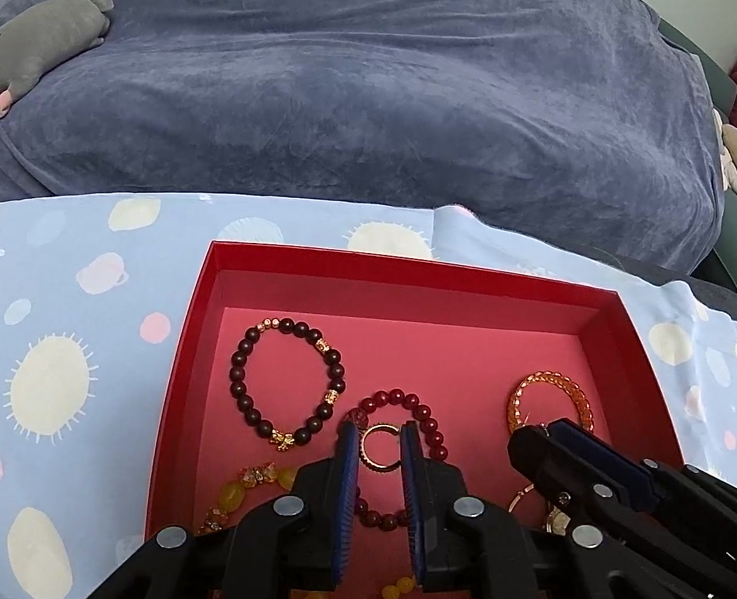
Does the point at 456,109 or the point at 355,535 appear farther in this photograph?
the point at 456,109

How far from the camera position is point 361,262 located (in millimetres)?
189

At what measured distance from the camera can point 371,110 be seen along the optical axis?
2.013 feet

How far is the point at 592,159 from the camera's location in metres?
0.689

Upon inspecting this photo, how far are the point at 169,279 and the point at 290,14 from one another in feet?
2.896

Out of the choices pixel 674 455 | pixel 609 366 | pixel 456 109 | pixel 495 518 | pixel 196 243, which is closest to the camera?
pixel 495 518

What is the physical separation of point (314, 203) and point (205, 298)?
0.145 metres

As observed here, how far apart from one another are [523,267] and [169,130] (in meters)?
0.613

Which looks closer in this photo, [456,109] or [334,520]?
[334,520]

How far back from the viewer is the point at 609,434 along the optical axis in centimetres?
19.7

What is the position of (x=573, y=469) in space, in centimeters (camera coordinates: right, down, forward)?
(7.0, 5.7, 10.8)

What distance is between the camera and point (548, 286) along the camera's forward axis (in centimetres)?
20.6

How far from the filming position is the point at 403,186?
69.7 centimetres

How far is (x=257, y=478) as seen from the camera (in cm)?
14.9

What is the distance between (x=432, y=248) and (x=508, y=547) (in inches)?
9.19

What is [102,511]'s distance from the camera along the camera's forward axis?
0.126 m

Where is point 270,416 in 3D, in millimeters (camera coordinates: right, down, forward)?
(-47, 55, 173)
